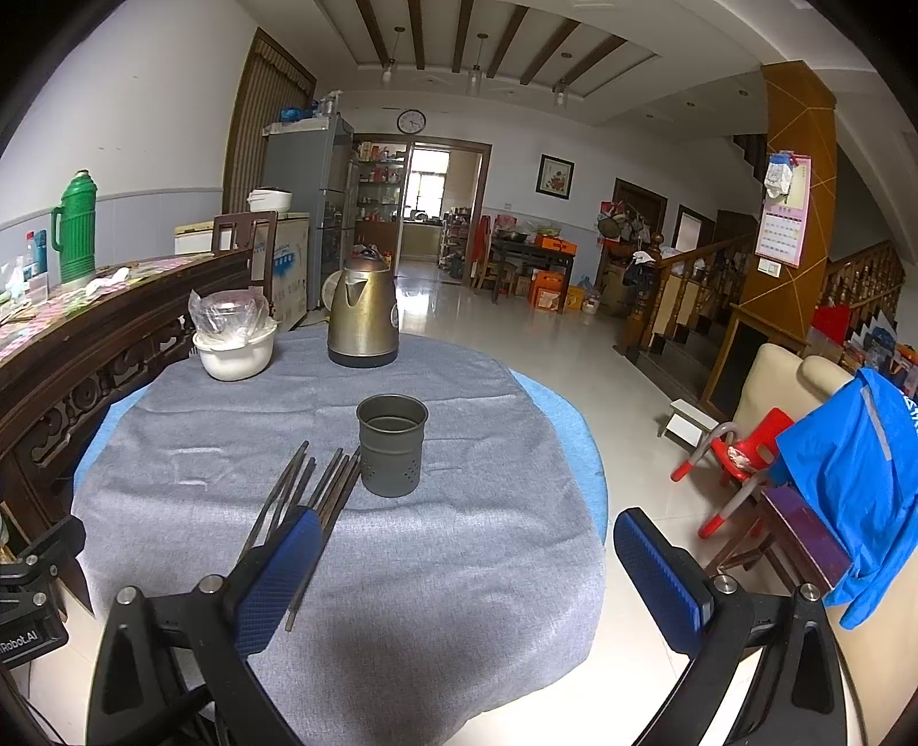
From where the picture was taken, the dark grey cup at (393, 420) is about 423 mm away.
Edge to edge, the dark grey cup at (393, 420) spans 68 mm.
At its longest, the dark grey cup at (393, 420) measures roughly 122 mm.
